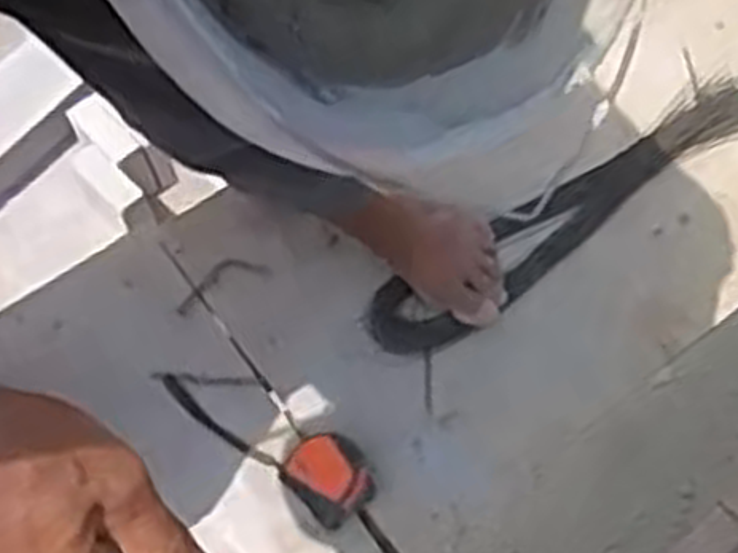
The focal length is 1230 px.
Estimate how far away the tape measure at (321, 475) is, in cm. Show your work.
Endpoints: (295, 438), (361, 513)
Physical size ≈ 8.0 cm
Size in pixels = √((361 − 295)² + (513 − 438)²) = 100 px
Distance from the camera = focal length × physical size ÷ size in pixels = 1230 × 8.0 ÷ 100 = 98.4 cm
